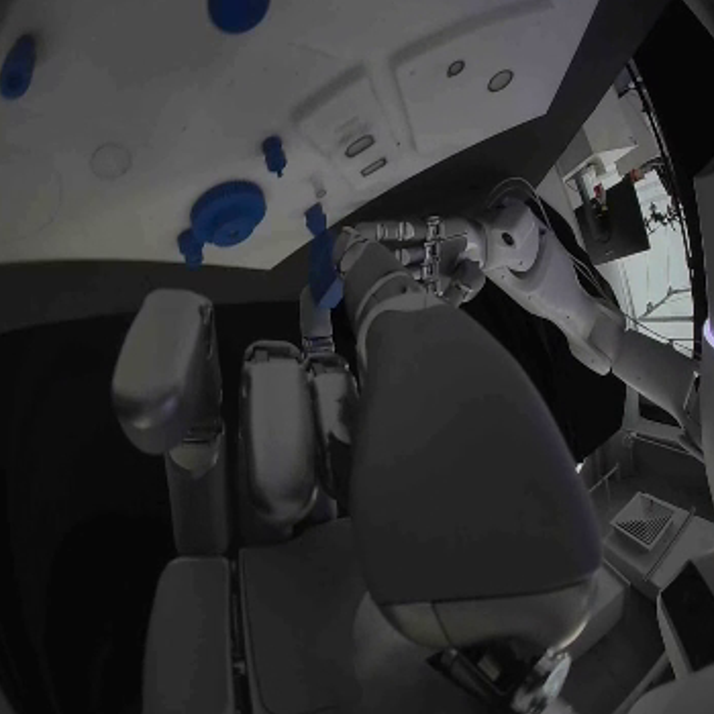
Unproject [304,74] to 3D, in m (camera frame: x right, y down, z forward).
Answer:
(-0.031, -0.125, 0.120)

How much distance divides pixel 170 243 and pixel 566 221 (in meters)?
1.658

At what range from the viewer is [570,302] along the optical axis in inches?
15.07

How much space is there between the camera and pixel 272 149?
0.156 m

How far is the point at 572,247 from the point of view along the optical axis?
1.116m

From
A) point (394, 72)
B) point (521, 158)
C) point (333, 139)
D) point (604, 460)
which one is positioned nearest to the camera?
point (394, 72)

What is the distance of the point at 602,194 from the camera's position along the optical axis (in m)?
1.009

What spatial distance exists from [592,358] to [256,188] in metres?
0.579

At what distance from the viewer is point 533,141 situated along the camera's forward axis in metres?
0.279

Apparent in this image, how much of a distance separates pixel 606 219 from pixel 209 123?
1.833 meters

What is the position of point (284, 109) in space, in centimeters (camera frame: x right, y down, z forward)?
(-4.6, -12.0, 13.7)

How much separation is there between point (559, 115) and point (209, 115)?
0.366 metres

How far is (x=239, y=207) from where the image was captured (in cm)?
18.6

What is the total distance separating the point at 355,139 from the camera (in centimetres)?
18.0

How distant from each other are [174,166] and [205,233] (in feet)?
0.192

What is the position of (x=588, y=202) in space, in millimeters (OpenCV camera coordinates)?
(1336, -724, 1131)

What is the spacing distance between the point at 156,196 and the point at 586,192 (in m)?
1.879

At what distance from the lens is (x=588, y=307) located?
39.0 centimetres

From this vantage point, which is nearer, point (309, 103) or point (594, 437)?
point (309, 103)

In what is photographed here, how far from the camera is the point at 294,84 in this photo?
0.123m

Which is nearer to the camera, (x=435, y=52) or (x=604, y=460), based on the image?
(x=435, y=52)

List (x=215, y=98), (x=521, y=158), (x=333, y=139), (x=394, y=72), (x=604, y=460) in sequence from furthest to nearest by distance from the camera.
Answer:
(x=604, y=460)
(x=521, y=158)
(x=333, y=139)
(x=394, y=72)
(x=215, y=98)

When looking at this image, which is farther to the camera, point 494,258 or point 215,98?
point 494,258
